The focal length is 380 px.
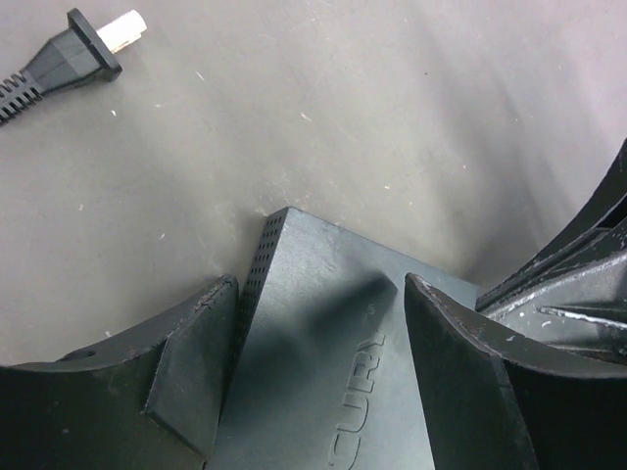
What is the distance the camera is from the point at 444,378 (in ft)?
0.33

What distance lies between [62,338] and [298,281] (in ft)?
0.27

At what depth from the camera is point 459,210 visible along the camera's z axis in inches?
8.32

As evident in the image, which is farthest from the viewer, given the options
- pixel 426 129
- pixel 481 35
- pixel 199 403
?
pixel 481 35

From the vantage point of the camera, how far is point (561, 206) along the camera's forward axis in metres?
0.25

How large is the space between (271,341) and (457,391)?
65mm

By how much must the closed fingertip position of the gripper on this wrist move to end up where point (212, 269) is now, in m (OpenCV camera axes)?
(-0.043, -0.006, 0.002)

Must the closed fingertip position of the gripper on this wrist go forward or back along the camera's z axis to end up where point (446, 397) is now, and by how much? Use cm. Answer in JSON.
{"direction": "back", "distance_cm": 5.0}

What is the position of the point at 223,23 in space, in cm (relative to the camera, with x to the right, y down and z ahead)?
(-4.1, -9.1, 16.3)

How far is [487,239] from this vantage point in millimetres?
218

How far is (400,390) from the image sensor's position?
0.500 ft

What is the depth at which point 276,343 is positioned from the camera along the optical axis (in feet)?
0.44

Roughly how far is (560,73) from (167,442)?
31.4 cm

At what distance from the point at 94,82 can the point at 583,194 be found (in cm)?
29.4

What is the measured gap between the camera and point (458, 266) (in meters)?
0.21

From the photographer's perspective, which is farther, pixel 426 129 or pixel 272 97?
pixel 426 129

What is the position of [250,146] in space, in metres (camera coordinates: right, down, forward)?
(-0.029, -0.038, 0.163)

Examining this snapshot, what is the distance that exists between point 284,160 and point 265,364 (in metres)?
0.09

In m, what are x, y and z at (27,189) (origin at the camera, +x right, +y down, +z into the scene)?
(-0.098, -0.016, 0.128)

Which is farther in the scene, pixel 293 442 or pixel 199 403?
pixel 293 442

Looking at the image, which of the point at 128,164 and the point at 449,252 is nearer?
the point at 128,164

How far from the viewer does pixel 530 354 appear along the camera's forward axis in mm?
73

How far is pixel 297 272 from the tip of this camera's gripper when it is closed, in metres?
0.01

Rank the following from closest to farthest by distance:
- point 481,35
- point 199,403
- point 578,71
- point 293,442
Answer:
point 199,403 → point 293,442 → point 481,35 → point 578,71

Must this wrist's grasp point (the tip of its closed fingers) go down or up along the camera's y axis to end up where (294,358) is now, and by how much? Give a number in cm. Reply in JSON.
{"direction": "down", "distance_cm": 2.4}

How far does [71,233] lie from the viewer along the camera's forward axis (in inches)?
5.19

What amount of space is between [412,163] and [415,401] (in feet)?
0.38
